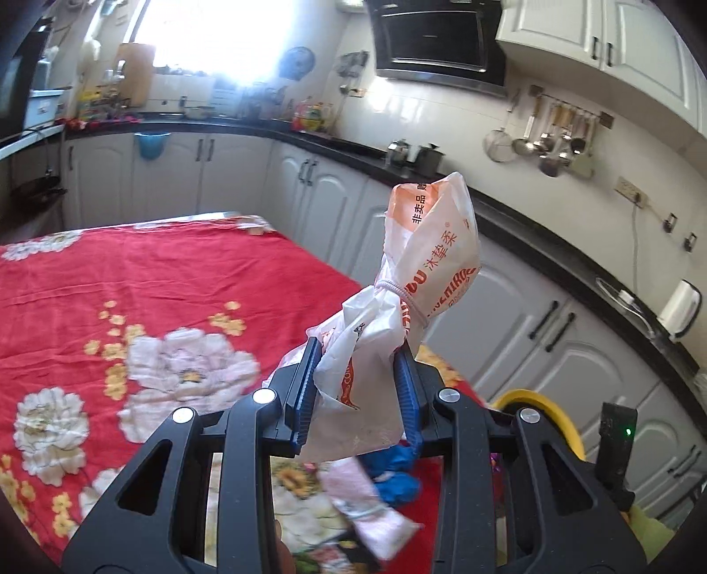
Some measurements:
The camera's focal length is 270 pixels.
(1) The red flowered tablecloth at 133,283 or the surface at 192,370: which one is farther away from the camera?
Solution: red flowered tablecloth at 133,283
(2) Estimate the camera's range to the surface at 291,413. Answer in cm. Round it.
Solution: 7
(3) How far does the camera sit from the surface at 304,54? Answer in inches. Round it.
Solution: 61
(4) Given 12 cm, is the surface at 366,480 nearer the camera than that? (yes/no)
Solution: no
